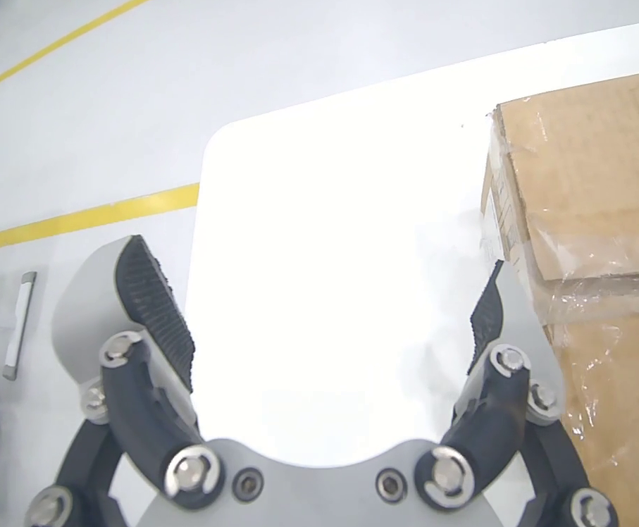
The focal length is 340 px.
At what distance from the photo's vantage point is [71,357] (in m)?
0.090

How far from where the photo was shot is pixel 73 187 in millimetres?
1598

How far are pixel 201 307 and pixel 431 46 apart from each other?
118.6 centimetres

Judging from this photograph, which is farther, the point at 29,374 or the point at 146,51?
the point at 146,51

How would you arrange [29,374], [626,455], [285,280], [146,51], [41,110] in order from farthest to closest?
[41,110] > [146,51] > [29,374] > [285,280] > [626,455]

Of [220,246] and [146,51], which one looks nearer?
[220,246]

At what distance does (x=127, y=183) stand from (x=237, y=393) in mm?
1412

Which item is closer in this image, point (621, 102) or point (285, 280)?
point (621, 102)

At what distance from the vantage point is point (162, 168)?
1.421m

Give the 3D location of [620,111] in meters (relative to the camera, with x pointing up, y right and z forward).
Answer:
(0.087, 0.174, 0.178)

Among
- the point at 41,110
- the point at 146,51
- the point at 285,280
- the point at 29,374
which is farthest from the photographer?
the point at 41,110

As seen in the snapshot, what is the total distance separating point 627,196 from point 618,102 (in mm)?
60

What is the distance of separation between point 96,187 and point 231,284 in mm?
1491

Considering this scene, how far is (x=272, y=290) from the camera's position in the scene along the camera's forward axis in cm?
41.1

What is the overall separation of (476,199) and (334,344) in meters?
0.219

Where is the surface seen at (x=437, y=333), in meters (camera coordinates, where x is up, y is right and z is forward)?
(-0.070, 0.118, 0.335)

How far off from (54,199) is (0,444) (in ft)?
3.636

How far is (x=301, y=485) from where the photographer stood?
60 millimetres

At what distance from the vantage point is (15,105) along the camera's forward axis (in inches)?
80.26

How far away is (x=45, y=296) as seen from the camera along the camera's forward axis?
1469 millimetres

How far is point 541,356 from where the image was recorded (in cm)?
8.9

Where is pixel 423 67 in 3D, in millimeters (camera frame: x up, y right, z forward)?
(672, 355, 1105)

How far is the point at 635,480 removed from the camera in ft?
0.461
